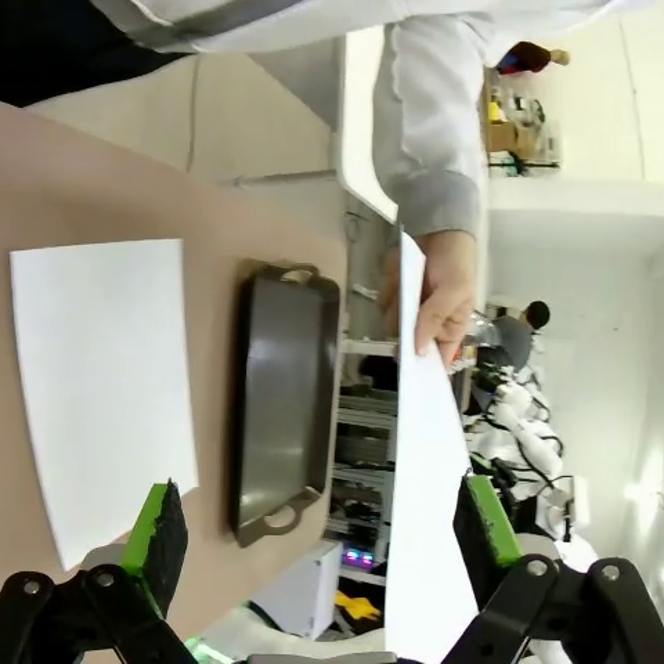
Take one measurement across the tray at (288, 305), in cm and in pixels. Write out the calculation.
Real size ~ 41.5 cm
Edge pixels: (276, 535), (291, 267)
Size in the image = sqrt((291 - 276)**2 + (535 - 267)**2) = 268 px
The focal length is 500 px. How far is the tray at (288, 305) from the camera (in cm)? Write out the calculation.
Depth = focal length * real size / size in the image = 500 * 41.5 / 268 = 77.4 cm
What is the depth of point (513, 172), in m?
4.636
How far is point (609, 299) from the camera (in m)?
4.812
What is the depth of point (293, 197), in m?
2.744
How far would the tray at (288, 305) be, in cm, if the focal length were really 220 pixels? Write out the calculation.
Depth = focal length * real size / size in the image = 220 * 41.5 / 268 = 34.1 cm
